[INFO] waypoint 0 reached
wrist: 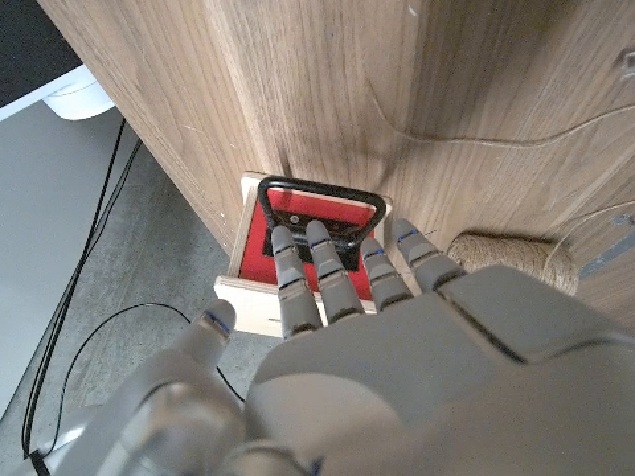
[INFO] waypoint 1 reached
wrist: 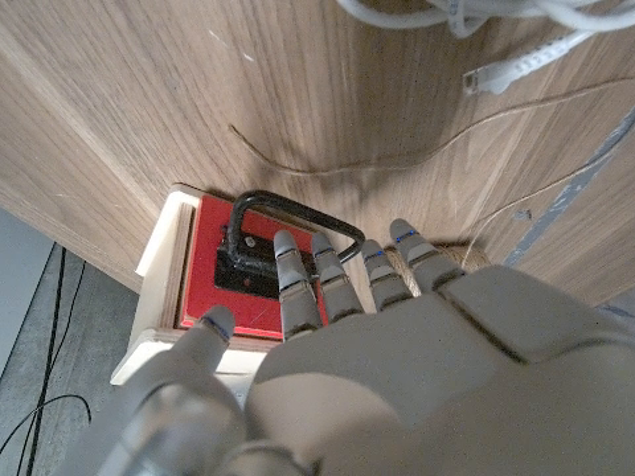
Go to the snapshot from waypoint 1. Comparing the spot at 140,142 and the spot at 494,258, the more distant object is the spot at 494,258.
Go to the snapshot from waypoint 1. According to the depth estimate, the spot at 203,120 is 18.2 cm from the camera.
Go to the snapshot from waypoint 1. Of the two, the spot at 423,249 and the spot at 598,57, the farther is the spot at 598,57.
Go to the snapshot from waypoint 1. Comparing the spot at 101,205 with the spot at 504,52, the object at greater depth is the spot at 101,205.
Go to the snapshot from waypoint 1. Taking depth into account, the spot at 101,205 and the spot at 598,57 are 34.6 cm apart.
